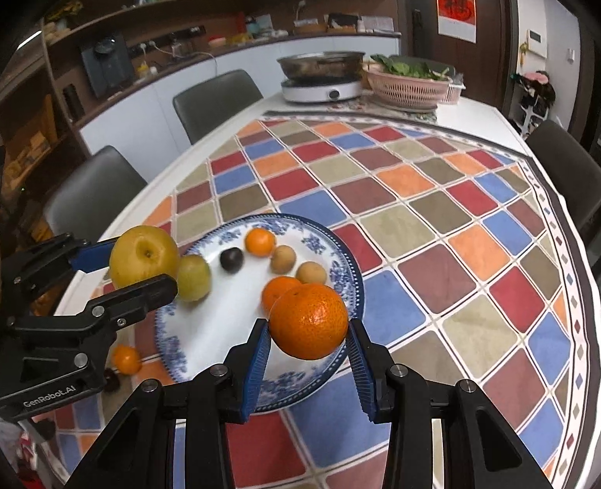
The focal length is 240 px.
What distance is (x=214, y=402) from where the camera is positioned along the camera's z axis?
0.194 ft

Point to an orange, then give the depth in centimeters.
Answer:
(309, 321), 10.4 centimeters

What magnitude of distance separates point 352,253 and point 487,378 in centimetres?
18.9

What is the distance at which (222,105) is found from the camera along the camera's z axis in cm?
74.8

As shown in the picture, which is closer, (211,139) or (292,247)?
(292,247)

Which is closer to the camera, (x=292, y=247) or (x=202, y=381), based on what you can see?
(x=202, y=381)

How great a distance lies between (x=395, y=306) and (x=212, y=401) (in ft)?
0.608

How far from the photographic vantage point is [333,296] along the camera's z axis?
11.5 cm

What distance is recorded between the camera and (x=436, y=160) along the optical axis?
354 mm

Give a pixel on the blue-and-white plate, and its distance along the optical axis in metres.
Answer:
[344, 273], 0.222 metres

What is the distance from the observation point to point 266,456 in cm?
13.3

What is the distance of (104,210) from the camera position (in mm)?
606

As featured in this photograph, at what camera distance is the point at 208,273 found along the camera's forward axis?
23.0 cm

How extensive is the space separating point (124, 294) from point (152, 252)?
3.2cm

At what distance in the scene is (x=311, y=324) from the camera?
104 mm

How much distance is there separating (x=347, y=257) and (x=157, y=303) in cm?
17.4

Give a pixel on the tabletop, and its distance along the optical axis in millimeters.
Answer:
(422, 226), 262 millimeters

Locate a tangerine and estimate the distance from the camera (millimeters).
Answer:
(126, 359), 178 millimeters

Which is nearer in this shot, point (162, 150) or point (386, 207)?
point (386, 207)

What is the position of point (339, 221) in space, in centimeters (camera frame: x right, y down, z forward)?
(4.7, -2.8, 28.5)

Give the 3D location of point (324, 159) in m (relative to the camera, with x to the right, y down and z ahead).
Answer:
(0.039, -0.144, 0.387)
